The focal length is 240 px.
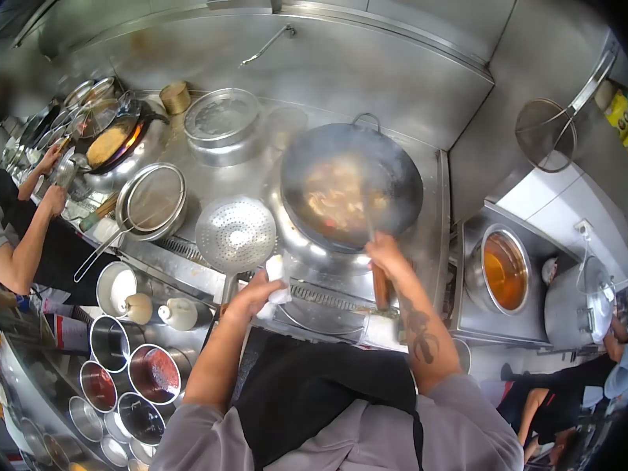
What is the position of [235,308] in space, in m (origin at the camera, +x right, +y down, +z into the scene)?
(-0.162, 0.154, 0.472)

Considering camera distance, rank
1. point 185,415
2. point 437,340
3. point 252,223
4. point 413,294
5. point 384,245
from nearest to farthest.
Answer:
point 185,415 → point 437,340 → point 413,294 → point 384,245 → point 252,223

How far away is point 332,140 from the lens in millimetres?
713

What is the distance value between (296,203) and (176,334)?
0.540 meters

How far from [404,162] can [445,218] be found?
28.7 cm

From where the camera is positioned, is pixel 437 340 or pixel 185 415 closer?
pixel 185 415

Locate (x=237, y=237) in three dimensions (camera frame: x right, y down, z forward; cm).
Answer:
(-25.5, 0.7, 78.3)

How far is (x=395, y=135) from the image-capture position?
1.028 m

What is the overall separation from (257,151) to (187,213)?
0.370 m

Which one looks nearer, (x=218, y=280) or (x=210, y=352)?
(x=210, y=352)

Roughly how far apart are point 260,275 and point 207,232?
314 mm

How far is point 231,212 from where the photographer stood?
2.541 feet

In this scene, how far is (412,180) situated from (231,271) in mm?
623

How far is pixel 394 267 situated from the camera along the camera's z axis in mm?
453

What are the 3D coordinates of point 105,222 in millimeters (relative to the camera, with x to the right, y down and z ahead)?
(-773, -43, 655)

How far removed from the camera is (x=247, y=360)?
125.1 centimetres

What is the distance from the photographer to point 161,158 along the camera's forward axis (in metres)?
0.894

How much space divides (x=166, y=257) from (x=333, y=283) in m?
0.567

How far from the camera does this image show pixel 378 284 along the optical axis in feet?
1.517

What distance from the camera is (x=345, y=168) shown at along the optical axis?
30.07 inches

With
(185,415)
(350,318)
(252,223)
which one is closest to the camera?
(185,415)

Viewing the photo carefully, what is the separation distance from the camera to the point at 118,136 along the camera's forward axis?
0.780 meters

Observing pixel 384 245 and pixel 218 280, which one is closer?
pixel 384 245
